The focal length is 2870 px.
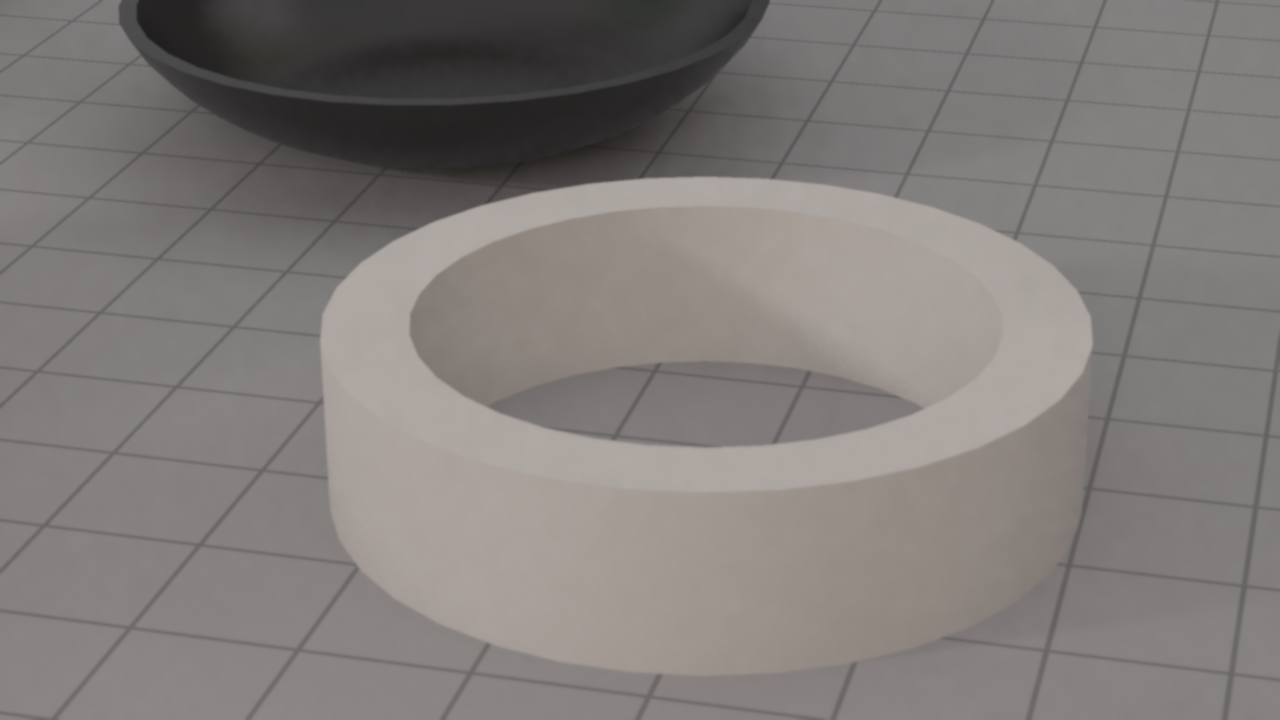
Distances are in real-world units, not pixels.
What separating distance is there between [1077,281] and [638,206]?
0.077m

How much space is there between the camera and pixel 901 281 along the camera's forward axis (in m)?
0.394

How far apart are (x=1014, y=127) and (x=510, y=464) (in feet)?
0.640

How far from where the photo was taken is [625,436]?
391 mm

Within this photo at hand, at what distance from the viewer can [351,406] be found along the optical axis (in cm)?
34.8

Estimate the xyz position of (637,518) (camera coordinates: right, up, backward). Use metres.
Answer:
(0.000, -0.018, -0.326)

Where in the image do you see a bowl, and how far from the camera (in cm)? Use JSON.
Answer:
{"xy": [438, 67], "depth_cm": 51.9}

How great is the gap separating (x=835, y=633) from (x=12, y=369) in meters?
0.140

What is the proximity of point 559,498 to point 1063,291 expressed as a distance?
0.084 metres

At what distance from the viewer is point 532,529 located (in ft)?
1.086

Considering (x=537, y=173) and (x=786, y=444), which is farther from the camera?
(x=537, y=173)

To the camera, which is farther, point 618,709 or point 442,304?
point 442,304

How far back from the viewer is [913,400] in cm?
40.0

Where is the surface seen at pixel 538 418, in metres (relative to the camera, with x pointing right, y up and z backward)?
(-0.014, -0.008, -0.396)

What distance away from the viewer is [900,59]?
0.534 m

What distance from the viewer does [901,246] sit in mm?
392

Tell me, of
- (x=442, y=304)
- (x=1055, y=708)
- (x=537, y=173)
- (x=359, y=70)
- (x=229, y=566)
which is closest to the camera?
(x=1055, y=708)

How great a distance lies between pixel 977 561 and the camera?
0.340m
